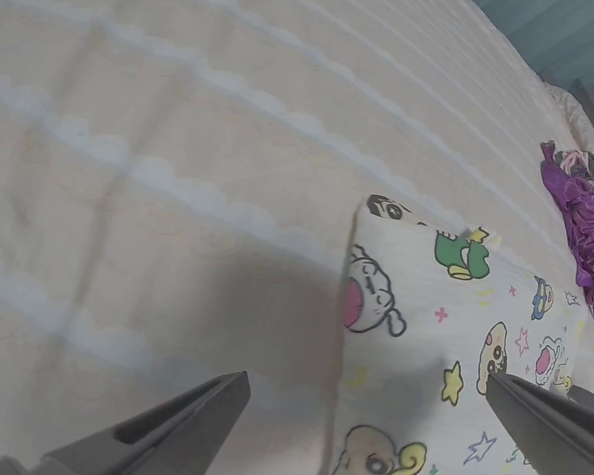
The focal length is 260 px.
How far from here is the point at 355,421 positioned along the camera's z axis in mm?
87

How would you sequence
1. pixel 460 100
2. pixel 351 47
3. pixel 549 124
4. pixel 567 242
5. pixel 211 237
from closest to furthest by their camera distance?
pixel 211 237 → pixel 351 47 → pixel 460 100 → pixel 567 242 → pixel 549 124

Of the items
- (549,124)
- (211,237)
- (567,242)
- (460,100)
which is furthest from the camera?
(549,124)

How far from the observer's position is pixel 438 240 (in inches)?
5.17

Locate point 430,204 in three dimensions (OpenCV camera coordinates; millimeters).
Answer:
(102, -27, 183)

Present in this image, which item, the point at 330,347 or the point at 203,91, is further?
the point at 203,91

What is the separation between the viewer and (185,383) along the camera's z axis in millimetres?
100

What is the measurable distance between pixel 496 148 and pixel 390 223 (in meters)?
0.268

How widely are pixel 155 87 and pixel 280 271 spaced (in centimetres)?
12.7

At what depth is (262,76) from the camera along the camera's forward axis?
6.46 inches

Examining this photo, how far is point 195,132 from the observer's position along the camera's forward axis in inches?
5.39

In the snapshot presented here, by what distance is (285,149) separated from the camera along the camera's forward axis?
6.02 inches

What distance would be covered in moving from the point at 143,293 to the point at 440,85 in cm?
34.5

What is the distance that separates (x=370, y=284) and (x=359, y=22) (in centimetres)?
28.3

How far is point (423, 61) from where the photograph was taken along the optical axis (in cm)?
25.8

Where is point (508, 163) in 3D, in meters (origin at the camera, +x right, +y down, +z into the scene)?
(0.275, -0.107, 0.268)

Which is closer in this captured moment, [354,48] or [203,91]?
[203,91]

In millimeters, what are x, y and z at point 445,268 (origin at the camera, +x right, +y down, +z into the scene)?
(80, 17, 125)

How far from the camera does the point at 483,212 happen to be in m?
0.209

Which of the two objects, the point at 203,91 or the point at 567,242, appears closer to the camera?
the point at 203,91

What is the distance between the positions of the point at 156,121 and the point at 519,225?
0.352 metres

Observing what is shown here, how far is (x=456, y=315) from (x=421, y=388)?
0.041 meters

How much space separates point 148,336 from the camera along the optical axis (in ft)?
0.336
